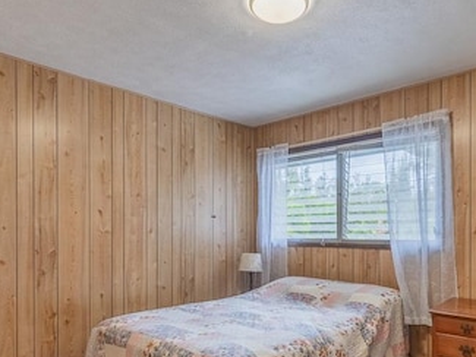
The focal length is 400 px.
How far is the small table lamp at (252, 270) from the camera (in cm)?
394.5
